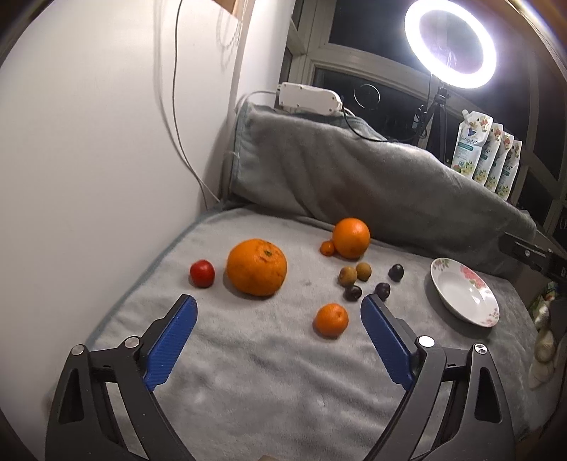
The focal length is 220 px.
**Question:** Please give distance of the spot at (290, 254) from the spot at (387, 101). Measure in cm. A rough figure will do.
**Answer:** 108 centimeters

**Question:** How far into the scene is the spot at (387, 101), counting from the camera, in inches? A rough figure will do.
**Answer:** 35 inches

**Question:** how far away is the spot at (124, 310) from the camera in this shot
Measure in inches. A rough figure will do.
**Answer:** 7 inches

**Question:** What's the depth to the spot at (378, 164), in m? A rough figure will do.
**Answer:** 0.34 meters

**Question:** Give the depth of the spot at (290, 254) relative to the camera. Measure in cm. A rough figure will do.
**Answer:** 34 centimeters

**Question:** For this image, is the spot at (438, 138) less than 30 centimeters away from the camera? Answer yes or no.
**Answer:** no

